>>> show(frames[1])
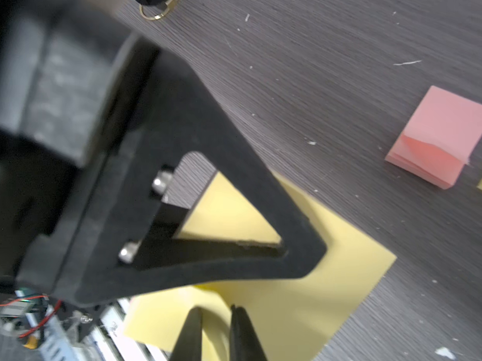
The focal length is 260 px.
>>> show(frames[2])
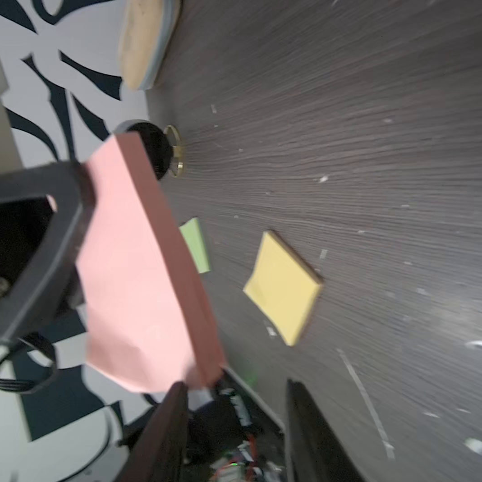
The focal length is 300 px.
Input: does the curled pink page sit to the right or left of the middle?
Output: left
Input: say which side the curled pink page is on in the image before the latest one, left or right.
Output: right
